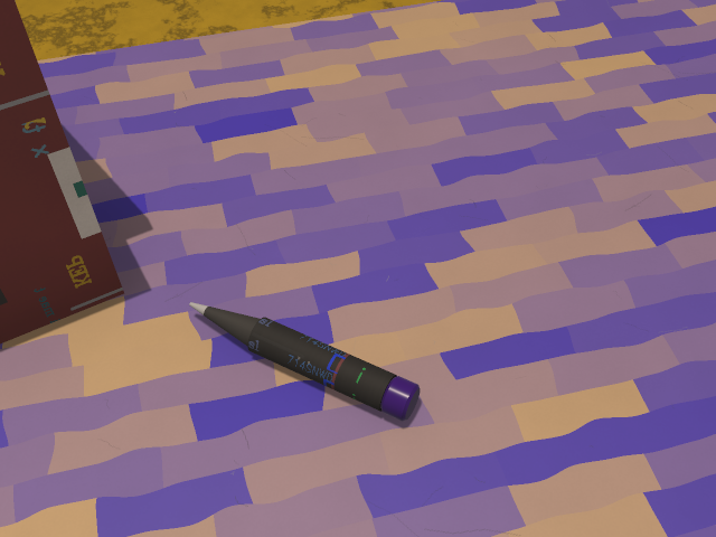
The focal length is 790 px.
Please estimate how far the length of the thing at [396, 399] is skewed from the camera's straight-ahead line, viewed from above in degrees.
Approximately 61 degrees
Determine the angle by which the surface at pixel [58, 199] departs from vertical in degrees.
Approximately 0 degrees
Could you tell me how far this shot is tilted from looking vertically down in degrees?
Approximately 41 degrees
